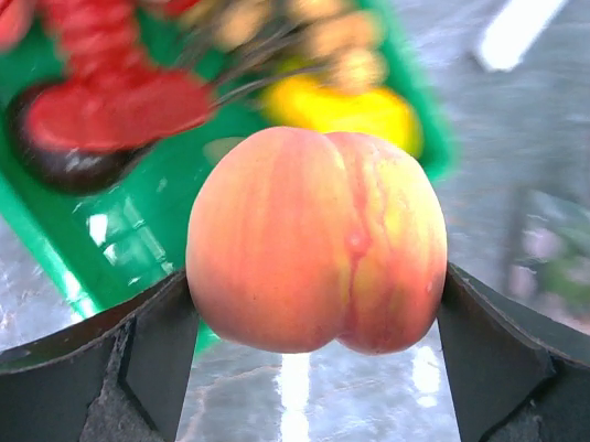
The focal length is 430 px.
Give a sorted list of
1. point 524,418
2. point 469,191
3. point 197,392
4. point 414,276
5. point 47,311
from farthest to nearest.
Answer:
point 469,191, point 197,392, point 47,311, point 414,276, point 524,418

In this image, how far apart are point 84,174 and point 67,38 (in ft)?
0.220

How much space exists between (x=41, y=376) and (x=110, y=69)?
0.189 m

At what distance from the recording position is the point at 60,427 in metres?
0.068

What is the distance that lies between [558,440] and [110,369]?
0.262 ft

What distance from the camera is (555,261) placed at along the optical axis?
34.4 centimetres

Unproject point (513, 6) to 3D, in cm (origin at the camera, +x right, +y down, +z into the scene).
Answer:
(18.9, -18.6, 35.8)

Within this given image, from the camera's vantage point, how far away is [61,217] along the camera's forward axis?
259 mm

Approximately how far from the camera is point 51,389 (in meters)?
0.066

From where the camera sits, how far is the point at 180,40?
0.795ft

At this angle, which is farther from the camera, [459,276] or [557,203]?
[557,203]

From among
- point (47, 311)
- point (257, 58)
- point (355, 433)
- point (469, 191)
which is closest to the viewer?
point (257, 58)

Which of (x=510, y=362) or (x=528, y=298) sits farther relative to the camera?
(x=528, y=298)

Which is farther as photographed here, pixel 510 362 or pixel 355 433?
pixel 355 433

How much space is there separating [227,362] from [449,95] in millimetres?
282

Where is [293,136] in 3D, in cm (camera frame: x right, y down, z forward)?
(0.0, -2.4, 12.1)

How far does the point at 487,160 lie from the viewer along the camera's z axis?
37.8 centimetres

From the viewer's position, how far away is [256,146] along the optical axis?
0.120 meters

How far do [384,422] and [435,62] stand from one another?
0.306 metres

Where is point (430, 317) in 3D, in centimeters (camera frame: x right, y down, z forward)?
(3.9, 2.8, 12.1)

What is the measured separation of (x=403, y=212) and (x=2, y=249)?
0.850ft

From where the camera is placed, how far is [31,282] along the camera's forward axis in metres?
0.276

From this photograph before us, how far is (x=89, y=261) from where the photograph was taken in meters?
0.259
